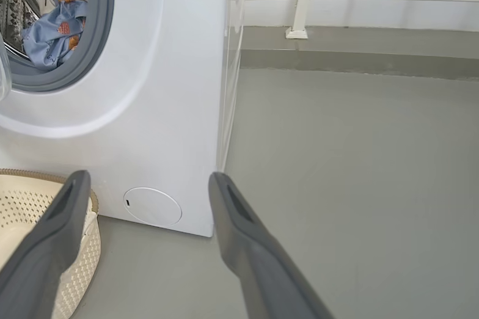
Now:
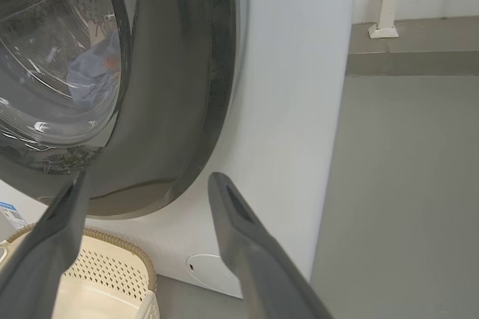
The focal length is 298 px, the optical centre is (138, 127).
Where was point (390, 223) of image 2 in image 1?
[282, 175]
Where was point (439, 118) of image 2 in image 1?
[329, 102]
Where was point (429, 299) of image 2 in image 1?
[304, 225]
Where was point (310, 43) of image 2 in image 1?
[203, 15]
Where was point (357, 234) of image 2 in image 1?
[258, 183]
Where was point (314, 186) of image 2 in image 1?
[213, 124]
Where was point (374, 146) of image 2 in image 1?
[278, 121]
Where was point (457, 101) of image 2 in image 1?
[344, 89]
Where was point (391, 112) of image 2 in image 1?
[295, 96]
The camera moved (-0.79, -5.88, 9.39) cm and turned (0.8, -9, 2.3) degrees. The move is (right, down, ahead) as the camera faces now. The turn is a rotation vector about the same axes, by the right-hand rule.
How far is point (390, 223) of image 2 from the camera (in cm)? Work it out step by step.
Same point in image 1: (282, 175)
Lens distortion: too large to triangulate
Depth ≈ 44.6 cm
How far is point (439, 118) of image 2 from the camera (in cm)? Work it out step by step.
Same point in image 1: (329, 102)
Lens distortion: too large to triangulate
Depth ≈ 56.0 cm
